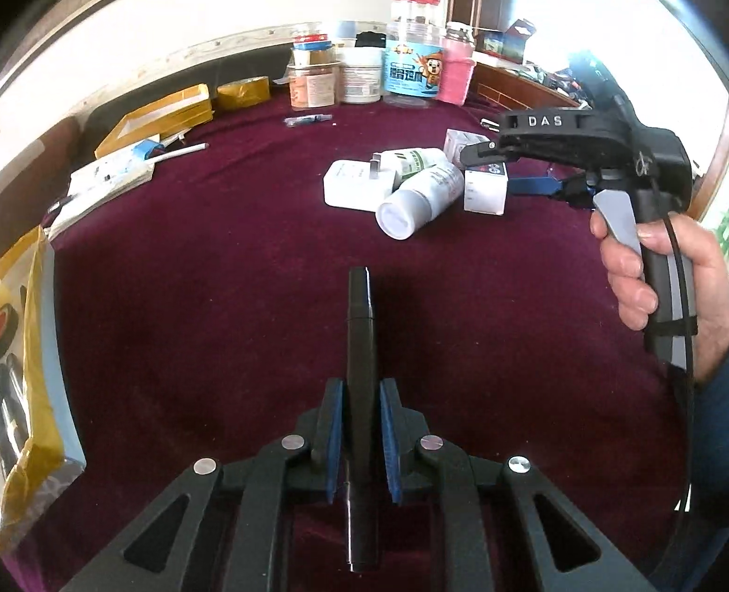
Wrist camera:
Work out how far pixel (197, 199) is from the camera's viewpoint. In millimetres, please. 223 millimeters
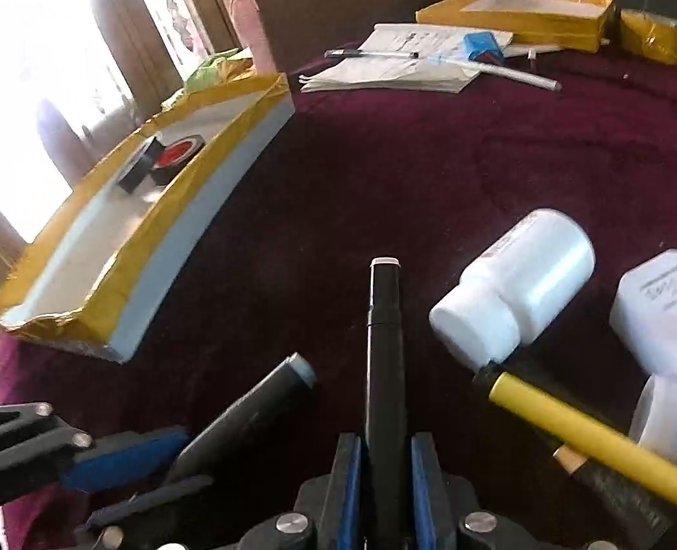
Work out how far pixel (520, 144) is from the camera's viewpoint. In millimetres, please. 229 millimeters
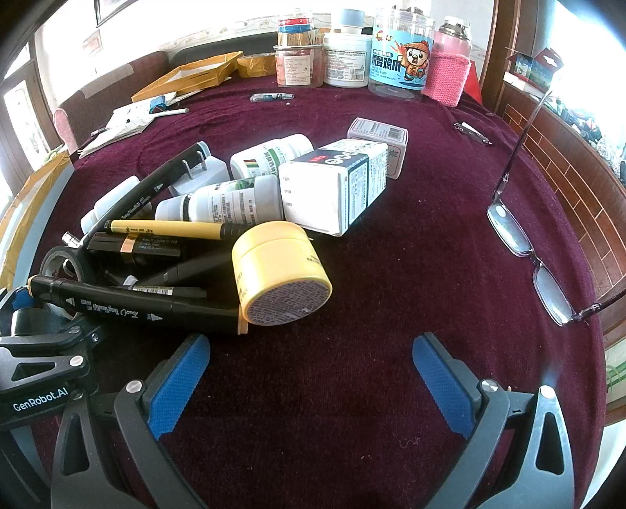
Work out how far pixel (369, 393) is from the camera's viewpoint. In millimetres, please. 97 millimeters
